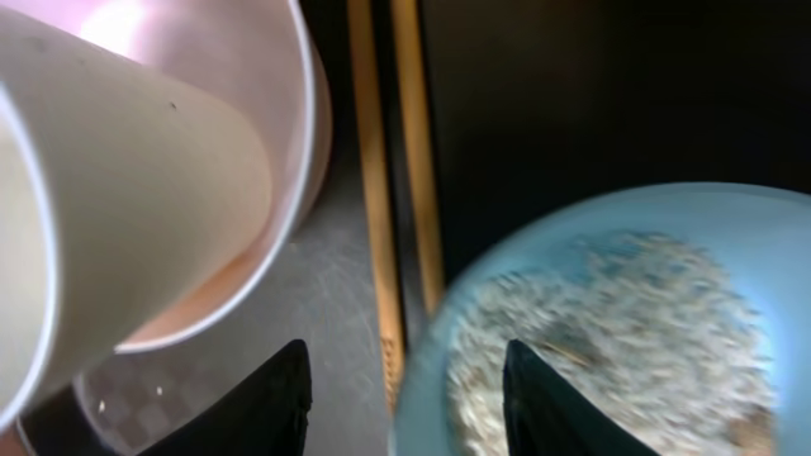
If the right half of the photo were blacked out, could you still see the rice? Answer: no
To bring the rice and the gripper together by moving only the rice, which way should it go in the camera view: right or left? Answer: left
